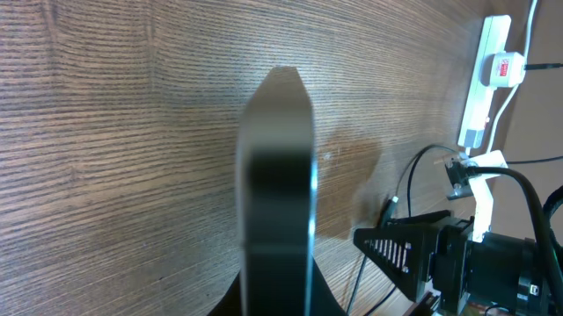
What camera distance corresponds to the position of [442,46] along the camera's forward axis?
348mm

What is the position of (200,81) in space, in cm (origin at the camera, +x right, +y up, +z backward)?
(-4.4, 4.2, -15.2)

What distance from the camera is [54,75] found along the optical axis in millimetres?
112

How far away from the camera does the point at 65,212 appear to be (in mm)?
124

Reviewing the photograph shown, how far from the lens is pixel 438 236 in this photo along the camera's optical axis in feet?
0.75

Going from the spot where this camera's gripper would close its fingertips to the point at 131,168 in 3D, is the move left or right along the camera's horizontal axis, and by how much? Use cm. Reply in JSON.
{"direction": "left", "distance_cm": 7.2}

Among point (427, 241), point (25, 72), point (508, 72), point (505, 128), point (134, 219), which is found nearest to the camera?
point (25, 72)

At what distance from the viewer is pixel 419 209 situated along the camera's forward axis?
41.7cm

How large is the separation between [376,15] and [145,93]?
0.20m

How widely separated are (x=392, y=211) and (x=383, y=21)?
0.21 metres

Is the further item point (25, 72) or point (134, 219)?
point (134, 219)

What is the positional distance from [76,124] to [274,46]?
116 millimetres

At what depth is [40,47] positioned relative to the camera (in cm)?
10.8

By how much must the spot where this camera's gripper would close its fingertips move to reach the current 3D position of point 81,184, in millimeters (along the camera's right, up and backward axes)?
(-88, 22, -31)

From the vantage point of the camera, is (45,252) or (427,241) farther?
(427,241)

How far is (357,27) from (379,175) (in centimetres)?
15.5

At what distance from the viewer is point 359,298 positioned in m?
0.35

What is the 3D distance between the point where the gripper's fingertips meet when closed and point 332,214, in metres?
0.18

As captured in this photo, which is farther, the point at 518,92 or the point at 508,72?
the point at 518,92

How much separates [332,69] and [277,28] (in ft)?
0.20

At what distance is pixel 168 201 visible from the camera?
15.5cm

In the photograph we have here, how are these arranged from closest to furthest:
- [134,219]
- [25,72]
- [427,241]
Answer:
[25,72] → [134,219] → [427,241]

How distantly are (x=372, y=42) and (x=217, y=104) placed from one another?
161mm

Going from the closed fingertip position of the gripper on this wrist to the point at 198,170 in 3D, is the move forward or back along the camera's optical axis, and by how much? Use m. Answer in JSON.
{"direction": "forward", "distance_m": 0.067}

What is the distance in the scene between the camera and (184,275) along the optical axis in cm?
17.2

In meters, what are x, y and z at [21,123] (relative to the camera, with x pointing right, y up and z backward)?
(-0.100, 0.014, -0.109)

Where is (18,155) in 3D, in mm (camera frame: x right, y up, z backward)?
(-103, 1, -110)
